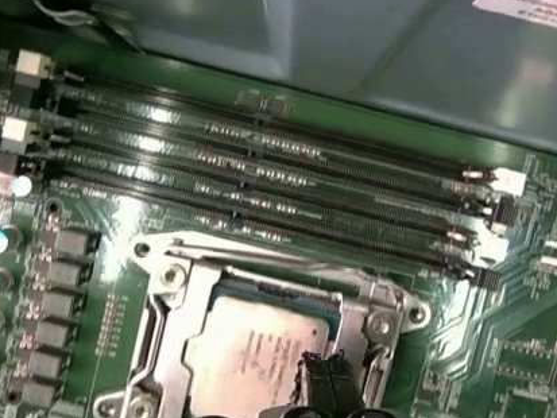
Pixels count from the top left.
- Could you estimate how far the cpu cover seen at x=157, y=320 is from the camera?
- 17.7 centimetres
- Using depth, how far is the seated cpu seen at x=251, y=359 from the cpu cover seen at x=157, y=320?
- 3.3 centimetres
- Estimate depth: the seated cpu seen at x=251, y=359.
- 17.3 centimetres
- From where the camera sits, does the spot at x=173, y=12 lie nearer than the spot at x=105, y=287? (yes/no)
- yes
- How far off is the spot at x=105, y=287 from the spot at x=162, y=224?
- 2.9 centimetres
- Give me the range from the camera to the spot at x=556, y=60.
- 8.7 centimetres
